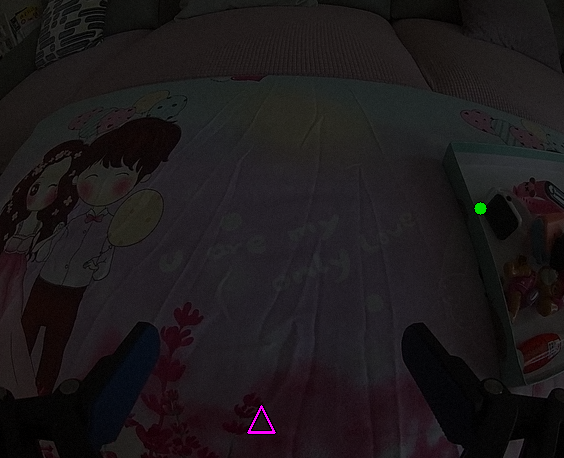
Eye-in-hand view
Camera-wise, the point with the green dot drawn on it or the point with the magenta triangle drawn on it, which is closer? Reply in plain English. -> The nearer one is the point with the magenta triangle drawn on it.
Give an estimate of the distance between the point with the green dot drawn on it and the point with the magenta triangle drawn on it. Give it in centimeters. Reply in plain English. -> My estimate is 26.2 cm.
